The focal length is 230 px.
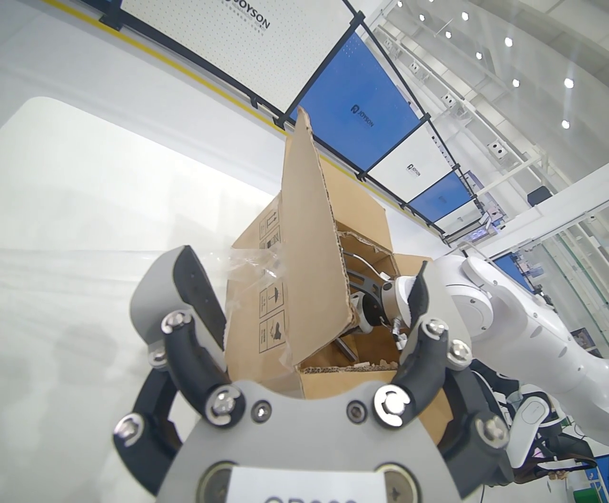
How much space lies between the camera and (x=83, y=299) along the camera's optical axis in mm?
242

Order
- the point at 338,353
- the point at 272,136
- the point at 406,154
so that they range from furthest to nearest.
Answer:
the point at 406,154 > the point at 272,136 > the point at 338,353

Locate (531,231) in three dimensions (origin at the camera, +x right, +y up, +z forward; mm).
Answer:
(5290, 469, 5149)

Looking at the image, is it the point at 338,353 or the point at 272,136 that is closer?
the point at 338,353

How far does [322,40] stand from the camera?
1.832 meters

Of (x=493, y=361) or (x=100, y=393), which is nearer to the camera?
(x=100, y=393)

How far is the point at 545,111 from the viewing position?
497.5 cm

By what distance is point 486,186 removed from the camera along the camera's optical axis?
5.899 meters

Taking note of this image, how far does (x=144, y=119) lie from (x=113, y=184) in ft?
4.333

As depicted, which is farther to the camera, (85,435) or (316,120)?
(316,120)

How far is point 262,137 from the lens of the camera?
2.068 meters

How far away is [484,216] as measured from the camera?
5.063 meters

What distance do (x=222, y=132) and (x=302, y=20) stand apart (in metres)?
1.090

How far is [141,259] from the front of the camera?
305mm

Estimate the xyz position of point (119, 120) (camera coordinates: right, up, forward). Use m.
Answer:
(-1.015, 0.693, 1.139)

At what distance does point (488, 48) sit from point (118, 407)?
28.684ft

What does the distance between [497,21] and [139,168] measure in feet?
28.660

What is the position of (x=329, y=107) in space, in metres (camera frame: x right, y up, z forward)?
(0.199, 1.524, 2.370)

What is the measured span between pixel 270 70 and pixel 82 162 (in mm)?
2212

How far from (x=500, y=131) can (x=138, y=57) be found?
7.713m

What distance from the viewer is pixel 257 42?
1.757 metres

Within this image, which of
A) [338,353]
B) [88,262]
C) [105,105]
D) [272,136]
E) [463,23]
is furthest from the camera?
[463,23]

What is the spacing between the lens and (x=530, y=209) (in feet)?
17.187
